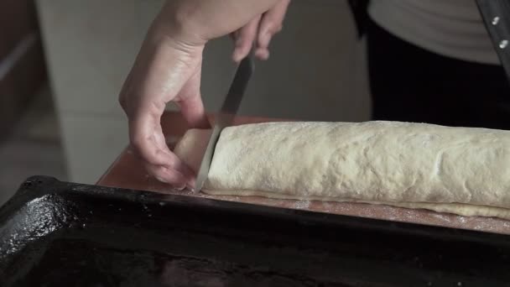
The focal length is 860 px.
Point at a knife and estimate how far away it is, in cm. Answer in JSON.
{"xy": [225, 115], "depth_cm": 85.2}
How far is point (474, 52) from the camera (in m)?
0.878
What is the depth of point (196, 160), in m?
0.812
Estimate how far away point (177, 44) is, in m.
0.770
